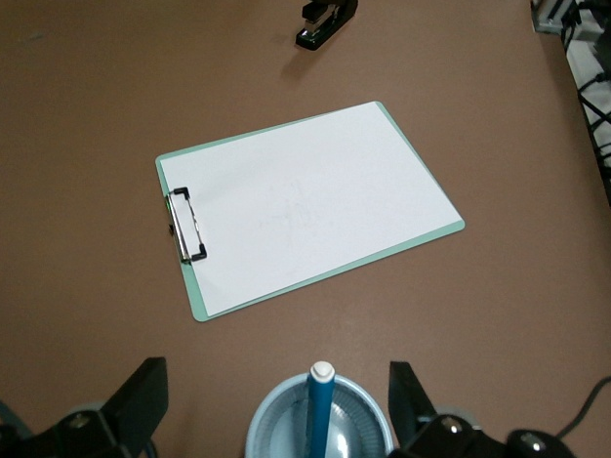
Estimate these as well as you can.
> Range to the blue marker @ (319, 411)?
Roughly 237mm.
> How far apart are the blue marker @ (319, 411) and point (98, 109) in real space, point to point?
Roughly 479mm.
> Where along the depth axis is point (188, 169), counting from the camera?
Roughly 453mm.
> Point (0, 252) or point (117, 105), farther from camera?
Point (117, 105).
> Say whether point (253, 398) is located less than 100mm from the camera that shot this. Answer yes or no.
No.
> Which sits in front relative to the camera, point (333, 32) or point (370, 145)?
Point (370, 145).
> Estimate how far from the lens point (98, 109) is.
Roughly 504mm.
